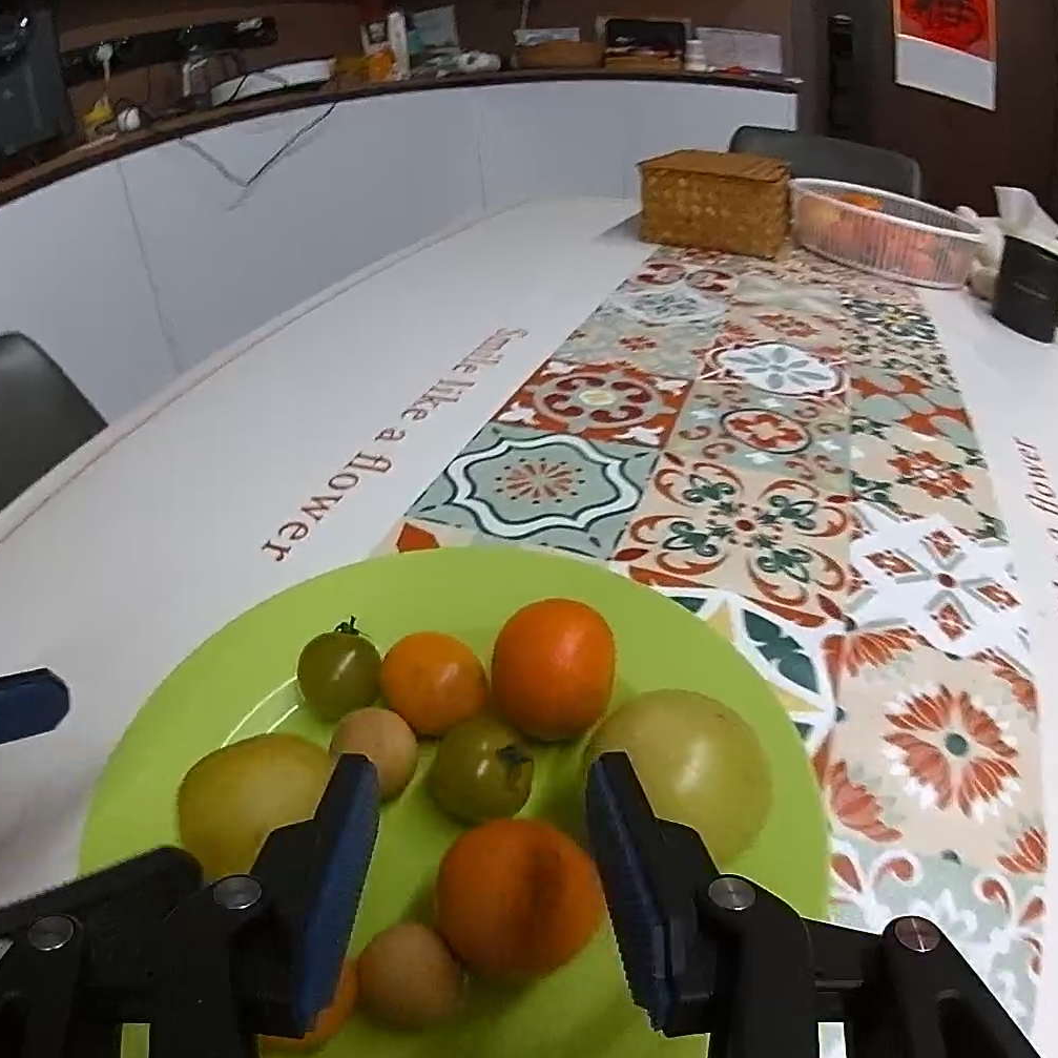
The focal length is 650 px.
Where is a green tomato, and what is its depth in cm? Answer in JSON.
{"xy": [480, 767], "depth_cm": 17.3}
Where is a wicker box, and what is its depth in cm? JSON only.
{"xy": [716, 203], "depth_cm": 56.7}
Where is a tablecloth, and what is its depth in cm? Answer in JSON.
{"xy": [683, 462], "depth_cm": 31.0}
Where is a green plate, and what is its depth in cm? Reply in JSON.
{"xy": [136, 788], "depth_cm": 18.3}
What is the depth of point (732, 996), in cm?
5.9
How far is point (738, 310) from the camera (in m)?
0.464
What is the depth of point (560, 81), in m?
1.335
